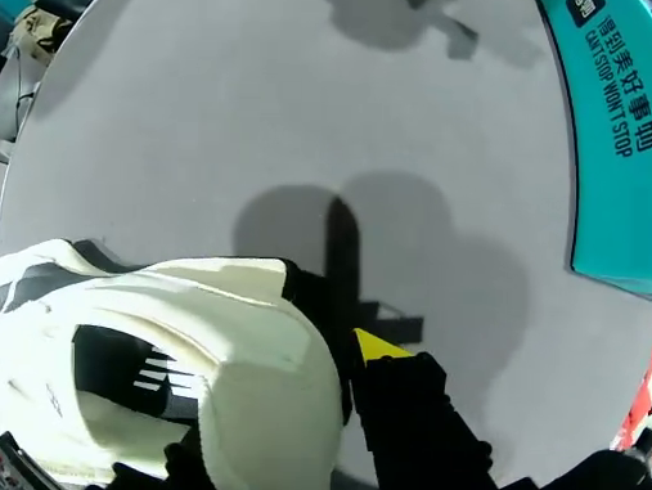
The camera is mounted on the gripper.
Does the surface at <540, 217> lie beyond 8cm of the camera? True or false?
true
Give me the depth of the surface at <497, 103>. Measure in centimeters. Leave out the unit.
15.0
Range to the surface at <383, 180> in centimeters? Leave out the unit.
14.9
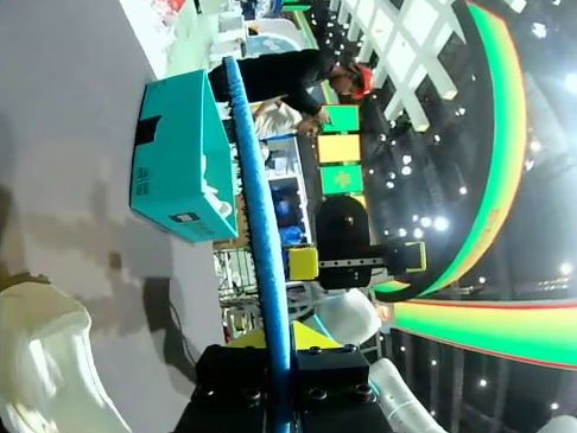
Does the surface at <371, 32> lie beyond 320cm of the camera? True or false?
true
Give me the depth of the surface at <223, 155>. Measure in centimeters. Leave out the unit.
79.4
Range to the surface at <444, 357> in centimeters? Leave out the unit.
430.8
